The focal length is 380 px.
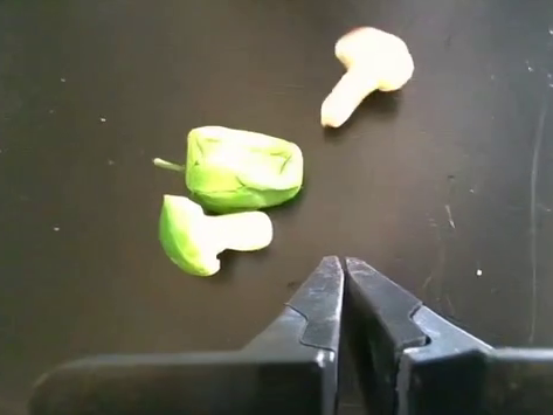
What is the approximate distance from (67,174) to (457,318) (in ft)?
0.52

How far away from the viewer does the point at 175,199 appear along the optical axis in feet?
0.41

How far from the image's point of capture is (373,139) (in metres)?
0.14

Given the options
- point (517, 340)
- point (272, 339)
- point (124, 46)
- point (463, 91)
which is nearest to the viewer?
point (272, 339)

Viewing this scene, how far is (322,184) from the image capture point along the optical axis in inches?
5.60

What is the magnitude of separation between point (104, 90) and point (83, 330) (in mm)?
99

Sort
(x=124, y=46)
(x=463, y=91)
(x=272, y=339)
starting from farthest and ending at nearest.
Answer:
(x=124, y=46) > (x=463, y=91) > (x=272, y=339)

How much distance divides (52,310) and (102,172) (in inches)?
2.18

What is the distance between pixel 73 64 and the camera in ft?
0.58

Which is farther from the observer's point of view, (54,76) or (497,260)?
(54,76)

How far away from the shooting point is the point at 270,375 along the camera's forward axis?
0.04 meters

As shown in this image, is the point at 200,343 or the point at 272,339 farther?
the point at 200,343

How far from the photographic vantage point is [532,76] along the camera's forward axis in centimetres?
13.8

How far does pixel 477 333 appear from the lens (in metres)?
0.12

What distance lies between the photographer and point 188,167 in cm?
13.1

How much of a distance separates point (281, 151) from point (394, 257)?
0.05 m

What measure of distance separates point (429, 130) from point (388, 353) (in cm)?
10.2

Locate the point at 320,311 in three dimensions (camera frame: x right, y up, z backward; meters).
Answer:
(0.008, -0.020, -0.071)

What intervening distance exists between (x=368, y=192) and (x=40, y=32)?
0.554 ft

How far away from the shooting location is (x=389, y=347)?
6.3 cm

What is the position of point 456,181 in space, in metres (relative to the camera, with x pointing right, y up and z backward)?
(0.066, 0.009, -0.133)

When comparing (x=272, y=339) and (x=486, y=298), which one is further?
(x=486, y=298)

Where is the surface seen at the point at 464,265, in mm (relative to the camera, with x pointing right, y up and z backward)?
(65, -20, -125)
